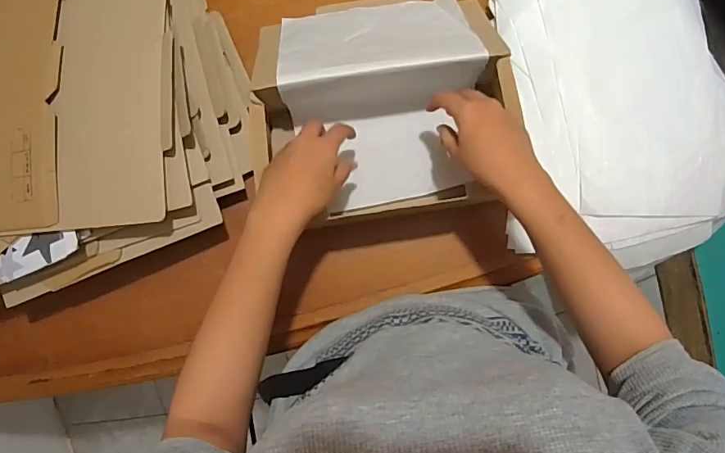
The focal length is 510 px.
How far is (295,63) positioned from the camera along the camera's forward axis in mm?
493

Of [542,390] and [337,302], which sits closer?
[542,390]

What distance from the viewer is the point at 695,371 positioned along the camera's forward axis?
0.965ft

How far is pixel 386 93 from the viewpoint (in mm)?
582

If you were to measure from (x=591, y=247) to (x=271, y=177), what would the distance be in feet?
0.907

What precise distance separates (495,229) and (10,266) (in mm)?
552

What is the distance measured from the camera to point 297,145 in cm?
44.8

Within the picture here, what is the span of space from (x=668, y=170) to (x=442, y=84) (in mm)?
297

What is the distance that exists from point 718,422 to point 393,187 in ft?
1.331

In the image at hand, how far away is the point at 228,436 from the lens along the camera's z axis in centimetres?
38.0

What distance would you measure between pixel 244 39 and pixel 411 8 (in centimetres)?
20.3

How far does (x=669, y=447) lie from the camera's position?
0.222 m

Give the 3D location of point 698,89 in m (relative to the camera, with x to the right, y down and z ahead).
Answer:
(0.430, -0.165, 0.524)

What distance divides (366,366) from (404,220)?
0.782 feet

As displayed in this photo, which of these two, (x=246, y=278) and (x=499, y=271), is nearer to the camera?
(x=246, y=278)

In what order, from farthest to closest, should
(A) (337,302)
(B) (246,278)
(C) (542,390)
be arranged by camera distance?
(A) (337,302), (B) (246,278), (C) (542,390)

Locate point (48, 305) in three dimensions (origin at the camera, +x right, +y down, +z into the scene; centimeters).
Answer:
(-39.2, 10.8, 53.7)

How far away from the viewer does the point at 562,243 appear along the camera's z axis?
38.6cm

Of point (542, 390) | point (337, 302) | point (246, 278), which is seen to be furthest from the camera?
point (337, 302)

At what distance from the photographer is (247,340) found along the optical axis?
0.386m

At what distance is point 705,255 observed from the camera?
67.9 centimetres

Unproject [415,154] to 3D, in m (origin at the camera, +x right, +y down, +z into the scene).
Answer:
(0.060, -0.080, 0.563)
